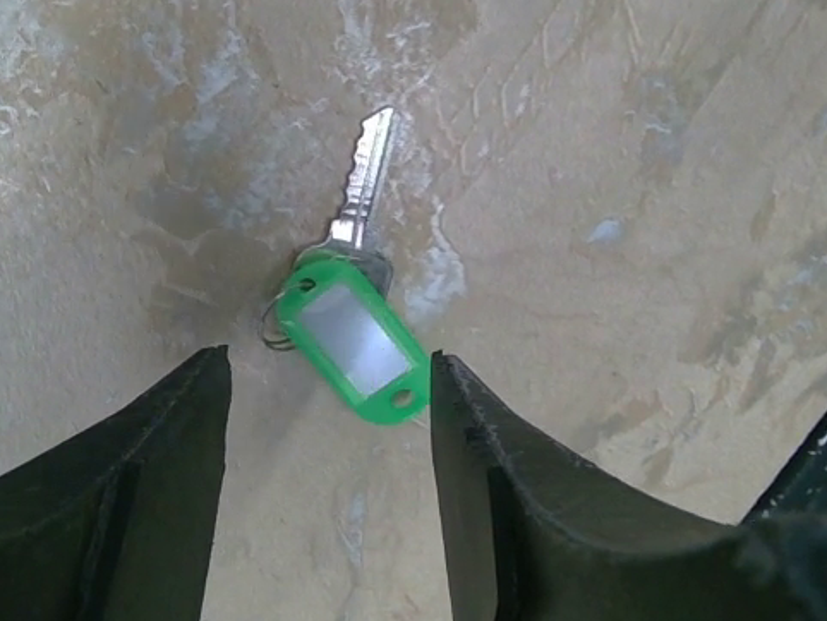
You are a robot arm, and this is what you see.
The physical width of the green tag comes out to two centimetres.
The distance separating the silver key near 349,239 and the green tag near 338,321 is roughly two centimetres.
